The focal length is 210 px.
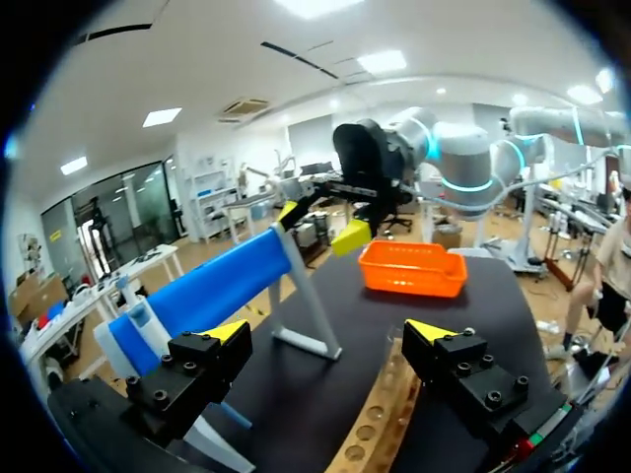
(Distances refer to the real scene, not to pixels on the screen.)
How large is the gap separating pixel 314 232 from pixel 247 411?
261.4 cm

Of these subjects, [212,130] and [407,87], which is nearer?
[407,87]

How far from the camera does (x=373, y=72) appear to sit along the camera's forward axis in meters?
2.49

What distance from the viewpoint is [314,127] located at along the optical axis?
531.9cm

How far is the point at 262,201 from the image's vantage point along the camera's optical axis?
314.0cm

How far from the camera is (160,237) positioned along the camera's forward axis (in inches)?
166.78

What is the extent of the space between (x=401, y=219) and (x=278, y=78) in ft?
9.94

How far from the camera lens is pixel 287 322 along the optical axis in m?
0.49

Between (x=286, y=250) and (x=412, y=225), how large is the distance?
3.25 m

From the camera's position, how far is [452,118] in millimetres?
3596

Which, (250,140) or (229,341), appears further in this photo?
(250,140)

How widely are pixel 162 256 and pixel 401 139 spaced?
1675mm

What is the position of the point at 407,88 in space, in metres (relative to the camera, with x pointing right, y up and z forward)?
(1.587, 3.074, 2.962)

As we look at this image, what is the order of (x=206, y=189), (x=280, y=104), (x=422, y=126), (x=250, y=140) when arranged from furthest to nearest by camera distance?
(x=250, y=140) > (x=206, y=189) > (x=280, y=104) > (x=422, y=126)

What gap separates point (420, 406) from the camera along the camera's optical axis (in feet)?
0.79

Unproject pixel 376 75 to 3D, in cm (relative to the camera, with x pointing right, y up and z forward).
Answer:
(86.0, 292.9, 260.9)

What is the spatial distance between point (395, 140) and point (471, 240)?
278.0cm

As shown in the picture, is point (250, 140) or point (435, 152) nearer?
point (435, 152)

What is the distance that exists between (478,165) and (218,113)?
14.753 ft

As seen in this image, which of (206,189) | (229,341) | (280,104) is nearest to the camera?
(229,341)

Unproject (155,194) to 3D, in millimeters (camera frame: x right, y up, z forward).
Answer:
(-4449, 1358, 3994)

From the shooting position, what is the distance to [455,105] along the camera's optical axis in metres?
3.40

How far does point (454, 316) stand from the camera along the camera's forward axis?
1.346 ft
